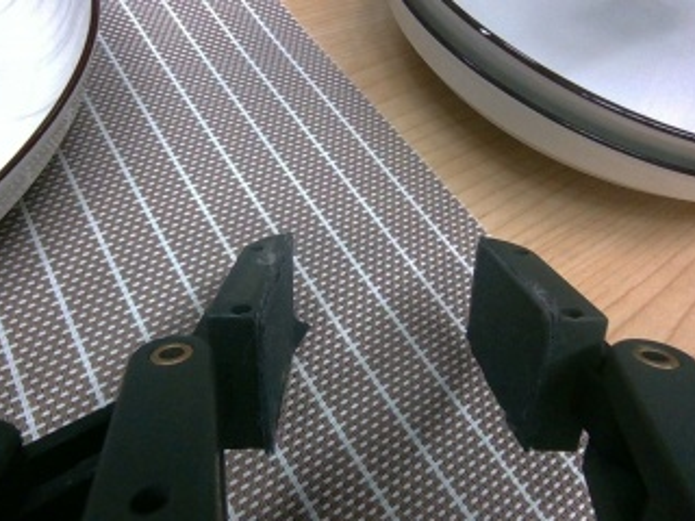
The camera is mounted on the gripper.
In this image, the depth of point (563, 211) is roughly 0.139 m.
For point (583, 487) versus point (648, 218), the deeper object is point (648, 218).
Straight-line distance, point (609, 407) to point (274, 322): 0.050 m.
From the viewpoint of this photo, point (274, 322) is 0.077 m away.
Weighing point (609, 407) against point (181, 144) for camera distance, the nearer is point (609, 407).
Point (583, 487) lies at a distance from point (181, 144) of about 0.130 m.
